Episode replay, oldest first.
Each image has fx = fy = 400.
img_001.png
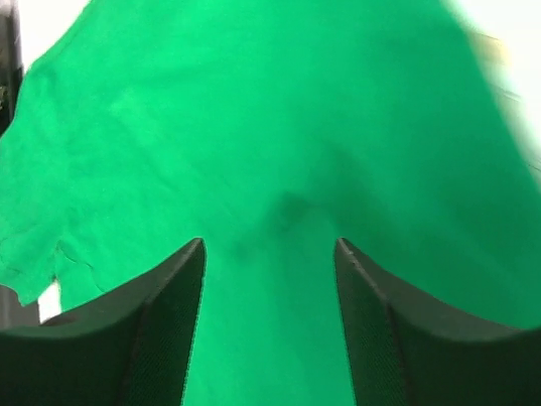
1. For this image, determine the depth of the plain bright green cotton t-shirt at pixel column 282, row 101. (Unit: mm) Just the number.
230
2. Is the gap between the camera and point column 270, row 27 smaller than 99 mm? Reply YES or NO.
NO.
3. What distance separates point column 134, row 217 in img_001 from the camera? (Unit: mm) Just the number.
294
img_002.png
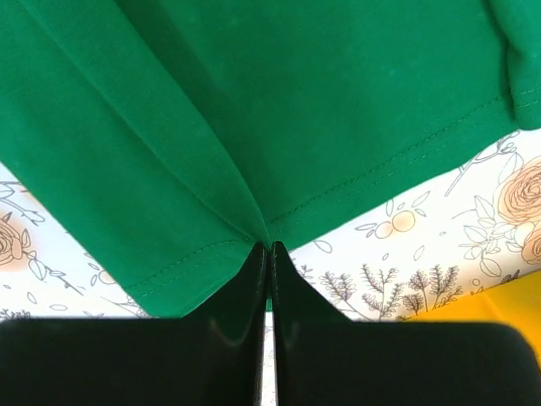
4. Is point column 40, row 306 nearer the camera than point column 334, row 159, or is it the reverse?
point column 334, row 159
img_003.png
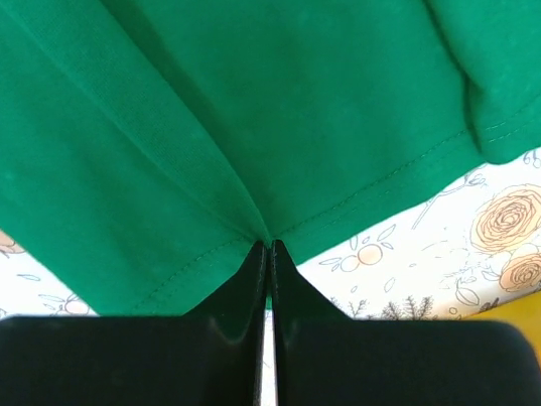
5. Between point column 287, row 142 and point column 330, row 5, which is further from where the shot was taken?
point column 287, row 142
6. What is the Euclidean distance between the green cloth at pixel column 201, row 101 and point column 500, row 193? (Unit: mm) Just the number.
131
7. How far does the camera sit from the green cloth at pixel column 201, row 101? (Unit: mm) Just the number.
128
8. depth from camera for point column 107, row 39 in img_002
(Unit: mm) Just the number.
118
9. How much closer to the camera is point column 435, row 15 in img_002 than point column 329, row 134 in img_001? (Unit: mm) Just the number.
78
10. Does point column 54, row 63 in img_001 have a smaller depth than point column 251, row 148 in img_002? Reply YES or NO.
NO.
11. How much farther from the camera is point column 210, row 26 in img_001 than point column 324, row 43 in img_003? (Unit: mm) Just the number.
140
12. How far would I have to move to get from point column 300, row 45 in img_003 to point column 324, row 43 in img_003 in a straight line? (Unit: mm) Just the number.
8
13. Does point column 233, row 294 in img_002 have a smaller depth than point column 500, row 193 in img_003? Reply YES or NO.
YES.
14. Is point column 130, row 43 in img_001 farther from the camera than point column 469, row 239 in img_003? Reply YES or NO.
YES.
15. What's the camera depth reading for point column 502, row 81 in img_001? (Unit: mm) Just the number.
177
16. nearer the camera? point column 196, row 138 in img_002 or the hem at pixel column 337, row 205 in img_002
point column 196, row 138 in img_002
